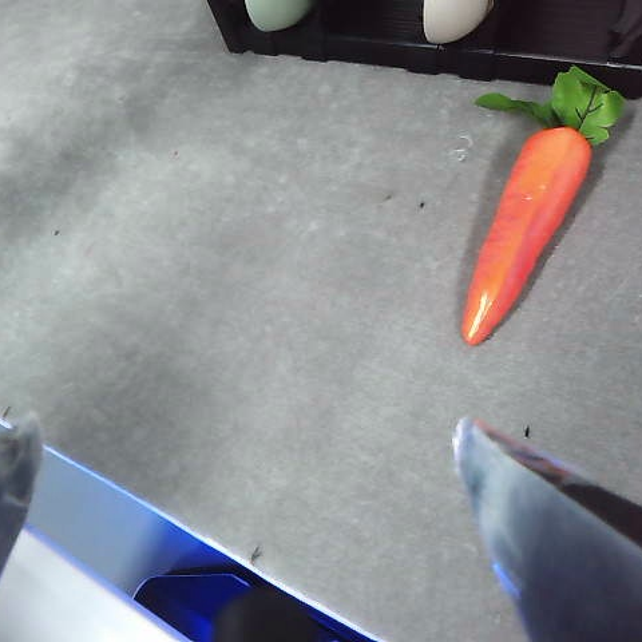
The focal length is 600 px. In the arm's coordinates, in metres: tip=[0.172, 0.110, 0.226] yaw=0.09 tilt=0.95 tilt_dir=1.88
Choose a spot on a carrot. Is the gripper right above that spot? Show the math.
Carrot: at (551, 167)
Spot straight below the gripper: (370, 580)
Error right in the picture ≈ 0.128 m
Error up in the picture ≈ 0.207 m
Picture right, in the arm's axes = (cos(yaw), sin(yaw)) = (cos(0.09), sin(0.09)) = (0.996, 0.090)
Picture up, in the arm's axes = (-sin(yaw), cos(yaw)) = (-0.090, 0.996)
Move = error right × picture right + error up × picture up = 0.128 × (0.996, 0.090) + 0.207 × (-0.090, 0.996) = (0.109, 0.218) m
New position = tip + move = (0.172, 0.110) + (0.109, 0.218) = (0.281, 0.328) m
Length of the move = √(0.109² + 0.218²) = 0.244 m
Lined up (within 0.02 m)? 0.244 ≥ 0.02, so no
